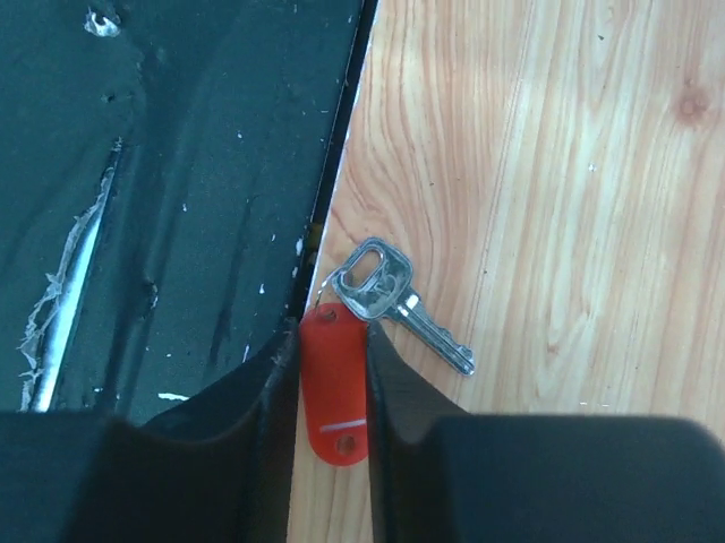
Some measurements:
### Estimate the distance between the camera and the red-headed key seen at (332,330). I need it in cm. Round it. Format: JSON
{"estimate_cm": 15}

